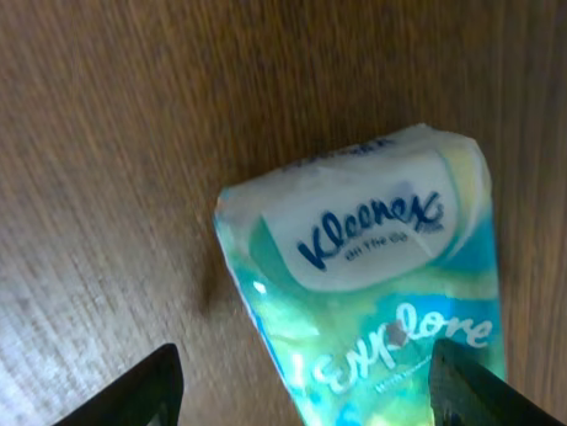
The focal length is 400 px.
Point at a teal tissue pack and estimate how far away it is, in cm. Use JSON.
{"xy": [354, 232], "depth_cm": 7.4}
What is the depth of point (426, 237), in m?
0.077
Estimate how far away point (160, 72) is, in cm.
8.5
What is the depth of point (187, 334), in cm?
10.8
